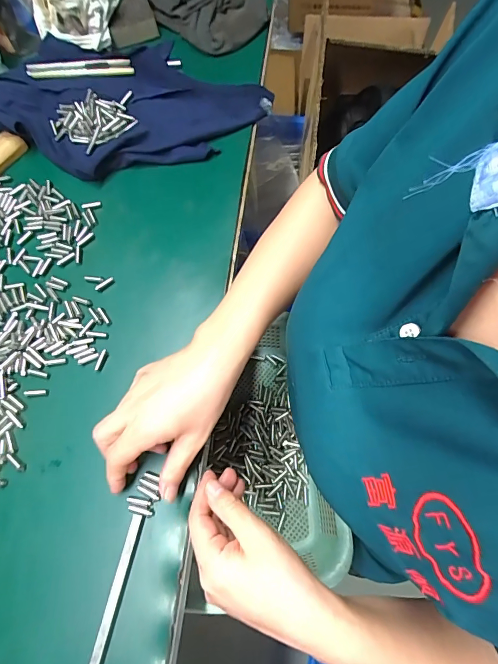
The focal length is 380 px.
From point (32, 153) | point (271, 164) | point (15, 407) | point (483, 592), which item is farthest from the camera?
point (271, 164)

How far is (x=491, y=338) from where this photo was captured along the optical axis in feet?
0.56

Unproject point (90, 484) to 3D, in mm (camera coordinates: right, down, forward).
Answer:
(-138, 134, 331)

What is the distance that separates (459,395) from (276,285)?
0.580ft

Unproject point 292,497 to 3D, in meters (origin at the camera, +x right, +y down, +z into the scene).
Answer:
(0.052, 0.197, 0.446)

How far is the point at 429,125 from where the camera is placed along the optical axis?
0.22 m

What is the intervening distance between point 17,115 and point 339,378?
1.603ft

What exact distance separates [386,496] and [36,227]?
0.45 m

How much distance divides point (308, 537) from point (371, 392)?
28.7 centimetres

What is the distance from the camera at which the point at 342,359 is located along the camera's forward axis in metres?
0.23

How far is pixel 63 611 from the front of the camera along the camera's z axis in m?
0.29

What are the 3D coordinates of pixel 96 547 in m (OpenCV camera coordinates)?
(-0.126, 0.178, 0.311)

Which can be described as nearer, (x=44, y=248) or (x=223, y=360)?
(x=223, y=360)

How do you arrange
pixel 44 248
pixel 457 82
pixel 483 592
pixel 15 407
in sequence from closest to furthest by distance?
pixel 483 592 < pixel 457 82 < pixel 15 407 < pixel 44 248

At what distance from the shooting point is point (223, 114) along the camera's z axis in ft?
1.58

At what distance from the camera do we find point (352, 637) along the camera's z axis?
233 millimetres

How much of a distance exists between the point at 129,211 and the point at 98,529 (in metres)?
0.33

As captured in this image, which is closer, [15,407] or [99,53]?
[15,407]

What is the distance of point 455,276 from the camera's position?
0.17m

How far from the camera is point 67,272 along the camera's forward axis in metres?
0.41

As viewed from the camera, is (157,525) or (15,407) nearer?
(157,525)

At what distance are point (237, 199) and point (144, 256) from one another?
0.12 metres

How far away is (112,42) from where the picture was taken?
53.3cm
